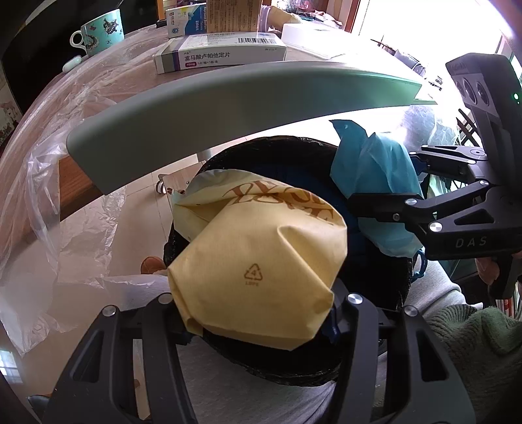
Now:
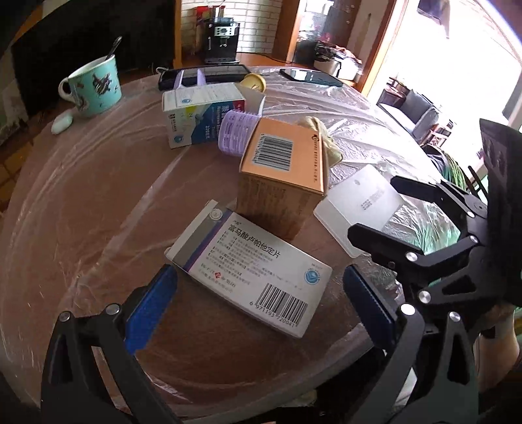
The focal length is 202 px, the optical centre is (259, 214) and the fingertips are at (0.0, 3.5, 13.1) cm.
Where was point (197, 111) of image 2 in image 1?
[189, 10]
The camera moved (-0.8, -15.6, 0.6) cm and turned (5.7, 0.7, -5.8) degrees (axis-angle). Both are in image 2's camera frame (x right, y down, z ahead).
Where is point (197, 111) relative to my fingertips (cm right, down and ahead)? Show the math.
Same point in image 1: (189, 10)
Lens distortion: too large to triangulate
Estimated depth ≈ 15.9 cm
Right of the camera ≈ -5.6 cm
Down from the camera ≈ -9.3 cm
From the fingertips = (right, down, depth) - fingertips = (-5.6, -9.3, 15.9) - (0.0, 3.5, 13.1) = (-5.6, -12.8, 2.8) cm
Would the fingertips close on that exact spot? no
